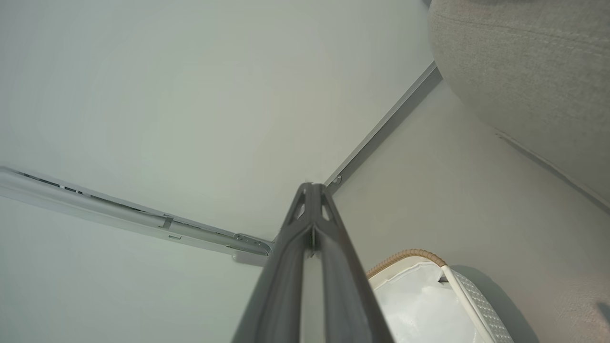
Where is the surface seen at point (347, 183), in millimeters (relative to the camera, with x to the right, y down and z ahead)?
(151, 46, 834)

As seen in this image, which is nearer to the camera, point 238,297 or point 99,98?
point 99,98

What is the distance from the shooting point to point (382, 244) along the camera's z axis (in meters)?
0.609

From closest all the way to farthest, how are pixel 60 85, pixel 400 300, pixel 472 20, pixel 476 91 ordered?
1. pixel 472 20
2. pixel 476 91
3. pixel 400 300
4. pixel 60 85

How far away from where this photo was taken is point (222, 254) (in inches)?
31.03

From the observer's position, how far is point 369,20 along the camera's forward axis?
1.737ft

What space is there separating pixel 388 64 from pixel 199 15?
457 millimetres

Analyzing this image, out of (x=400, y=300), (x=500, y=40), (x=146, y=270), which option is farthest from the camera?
(x=146, y=270)

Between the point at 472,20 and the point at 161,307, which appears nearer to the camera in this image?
the point at 472,20

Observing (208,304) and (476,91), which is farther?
(208,304)

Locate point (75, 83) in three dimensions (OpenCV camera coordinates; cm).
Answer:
(-54.3, -20.7, 52.1)

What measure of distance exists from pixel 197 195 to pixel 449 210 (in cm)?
73.8

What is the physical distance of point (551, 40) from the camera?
0.164 metres

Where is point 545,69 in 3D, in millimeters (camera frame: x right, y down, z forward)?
(192, -81, 175)

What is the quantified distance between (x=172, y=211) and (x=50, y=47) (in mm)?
545

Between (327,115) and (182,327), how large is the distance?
2.234 ft

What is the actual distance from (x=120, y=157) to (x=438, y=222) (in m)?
0.858

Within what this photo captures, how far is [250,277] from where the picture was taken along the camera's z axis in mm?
789

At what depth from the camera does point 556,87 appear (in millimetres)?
173

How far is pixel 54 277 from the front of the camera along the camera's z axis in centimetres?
48.8

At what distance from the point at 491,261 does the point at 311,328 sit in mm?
534

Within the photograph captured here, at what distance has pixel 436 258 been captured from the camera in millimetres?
339
